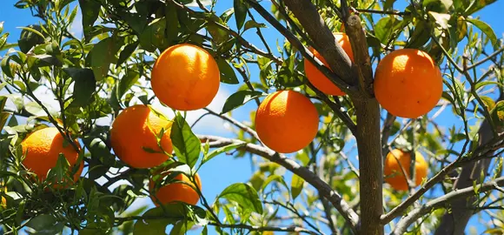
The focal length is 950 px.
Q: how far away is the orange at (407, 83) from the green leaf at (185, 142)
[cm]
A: 26.0
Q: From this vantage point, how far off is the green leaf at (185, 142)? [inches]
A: 41.4
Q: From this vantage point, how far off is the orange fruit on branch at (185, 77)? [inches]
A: 38.2
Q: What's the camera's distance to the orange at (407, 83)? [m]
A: 0.945
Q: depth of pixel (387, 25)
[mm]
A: 1038
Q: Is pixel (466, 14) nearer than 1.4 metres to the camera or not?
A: yep
